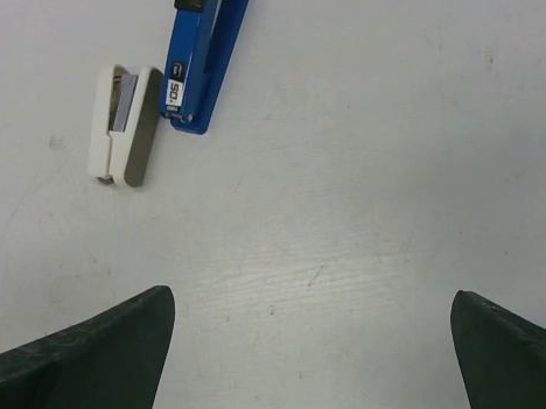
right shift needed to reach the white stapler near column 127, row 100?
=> no
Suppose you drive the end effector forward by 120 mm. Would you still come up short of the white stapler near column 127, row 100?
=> yes
